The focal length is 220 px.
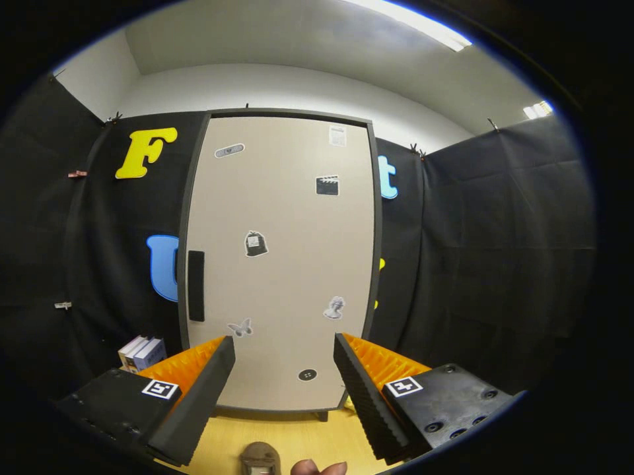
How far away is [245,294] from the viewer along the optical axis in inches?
14.07

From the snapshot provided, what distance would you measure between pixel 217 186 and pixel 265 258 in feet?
0.582

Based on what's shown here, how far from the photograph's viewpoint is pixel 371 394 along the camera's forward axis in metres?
0.070

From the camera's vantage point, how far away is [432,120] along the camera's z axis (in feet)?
4.039

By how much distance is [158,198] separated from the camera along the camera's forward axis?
0.654 metres

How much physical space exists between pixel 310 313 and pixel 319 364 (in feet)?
0.475

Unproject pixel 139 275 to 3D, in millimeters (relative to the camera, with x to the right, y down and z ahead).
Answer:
(-657, 159, 596)

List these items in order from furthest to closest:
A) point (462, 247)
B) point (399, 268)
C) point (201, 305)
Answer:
point (399, 268) > point (462, 247) > point (201, 305)

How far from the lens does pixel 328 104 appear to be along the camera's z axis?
3.236 feet

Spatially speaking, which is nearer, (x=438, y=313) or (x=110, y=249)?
(x=110, y=249)

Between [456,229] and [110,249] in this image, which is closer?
[110,249]

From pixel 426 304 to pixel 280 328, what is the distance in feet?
2.557

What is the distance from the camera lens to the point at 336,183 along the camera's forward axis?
396 millimetres

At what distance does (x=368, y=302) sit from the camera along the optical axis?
1.297 feet

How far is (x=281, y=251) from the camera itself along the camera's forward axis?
37.4 cm

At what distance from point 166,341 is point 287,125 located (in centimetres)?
92.2

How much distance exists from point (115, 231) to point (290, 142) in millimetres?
764

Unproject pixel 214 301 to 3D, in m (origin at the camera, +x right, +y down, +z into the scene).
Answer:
(-0.183, 0.133, 0.345)

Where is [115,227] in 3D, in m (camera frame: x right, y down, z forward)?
(-0.772, -0.059, 0.567)

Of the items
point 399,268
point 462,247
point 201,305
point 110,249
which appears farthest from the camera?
point 399,268

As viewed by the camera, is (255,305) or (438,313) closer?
(255,305)

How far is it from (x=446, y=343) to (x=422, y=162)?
3.329ft

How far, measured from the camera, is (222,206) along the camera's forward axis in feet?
1.180
